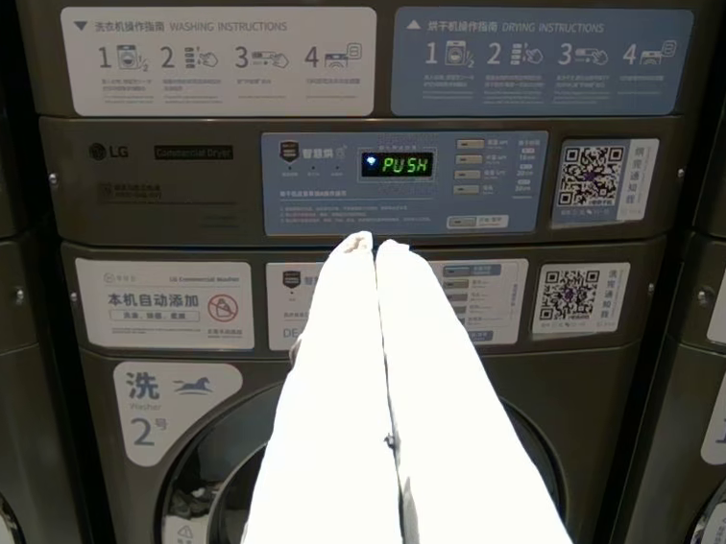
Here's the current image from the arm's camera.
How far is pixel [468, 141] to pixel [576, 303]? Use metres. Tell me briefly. Best guess: 0.232 m.
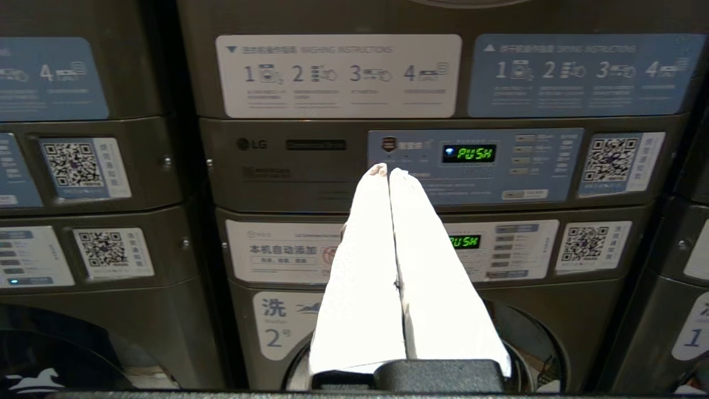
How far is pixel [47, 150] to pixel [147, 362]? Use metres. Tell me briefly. Best guess: 0.394 m.
